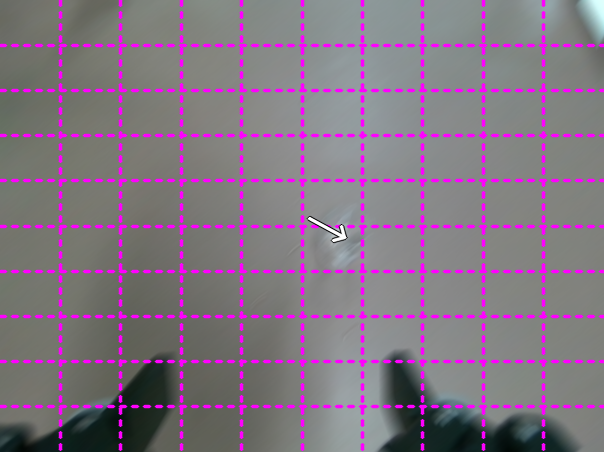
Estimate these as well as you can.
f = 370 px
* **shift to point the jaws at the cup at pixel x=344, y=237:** 6 cm to the right, 1 cm up.
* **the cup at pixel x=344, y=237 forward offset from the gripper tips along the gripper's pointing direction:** 30 cm.
